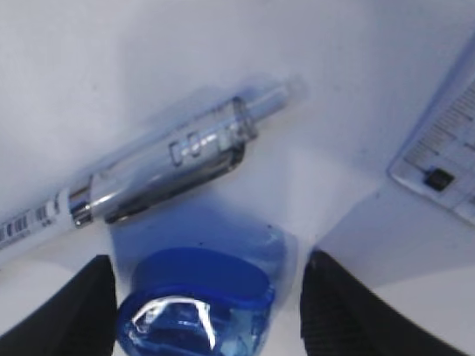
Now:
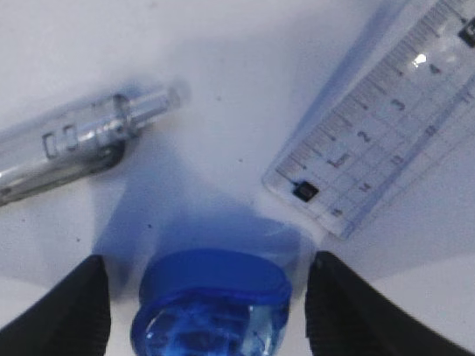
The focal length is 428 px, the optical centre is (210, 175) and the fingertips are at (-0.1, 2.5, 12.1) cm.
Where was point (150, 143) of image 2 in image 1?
[270, 140]
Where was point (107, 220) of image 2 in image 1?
[230, 222]
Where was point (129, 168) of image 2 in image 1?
[252, 167]
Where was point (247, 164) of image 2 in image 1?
[371, 155]
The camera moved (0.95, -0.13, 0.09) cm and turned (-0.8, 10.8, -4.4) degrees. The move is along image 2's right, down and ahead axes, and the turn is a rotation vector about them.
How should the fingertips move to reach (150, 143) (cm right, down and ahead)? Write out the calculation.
Match in image 1: (270, 140)
Lens distortion: small
With the camera's turn undone = (270, 140) rotated by (0.8, -10.8, 4.4) degrees = (192, 136)
Disparity in x = 192 - 150 = 42 px
Pixels from centre = 192 - 210 = -18 px
Depth = (focal length * move right - pixels from centre * move ahead) / disparity = (428 * 0.95 - (-18) * 0.09) / 42 = (406.6 - (-1.62)) / 42 = 408.22 / 42 = 9.7 cm
Right of the camera = (x - centre x) * depth / focal length = (150 - 210) * 9.7 / 428 = -1.4 cm
Down from the camera = (y - centre y) * depth / focal length = (143 - 175) * 9.7 / 428 = -0.7 cm
From the fingertips = (right, down, depth) - fingertips = (-1.4, -0.7, 9.7) - (-0.1, 2.5, 12.1) = (-1.3, -3.2, -2.4) cm
Is that point where the fingertips would close? no
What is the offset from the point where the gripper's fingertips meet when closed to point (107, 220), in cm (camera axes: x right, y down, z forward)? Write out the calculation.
Match in image 1: (230, 222)
Lens distortion: small
With the camera's turn undone = (230, 222) rotated by (0.8, -10.8, 4.4) degrees = (146, 215)
Disparity in x = 146 - 107 = 39 px
Pixels from centre = 146 - 210 = -64 px
Depth = (focal length * move right - pixels from centre * move ahead) / disparity = (428 * 0.95 - (-64) * 0.09) / 39 = (406.6 - (-5.76)) / 39 = 412.36 / 39 = 10.6 cm
Right of the camera = (x - centre x) * depth / focal length = (107 - 210) * 10.6 / 428 = -2.6 cm
Down from the camera = (y - centre y) * depth / focal length = (220 - 175) * 10.6 / 428 = 1.1 cm
From the fingertips = (right, down, depth) - fingertips = (-2.6, 1.1, 10.6) - (-0.1, 2.5, 12.1) = (-2.5, -1.4, -1.5) cm
Is that point where the fingertips would close? no
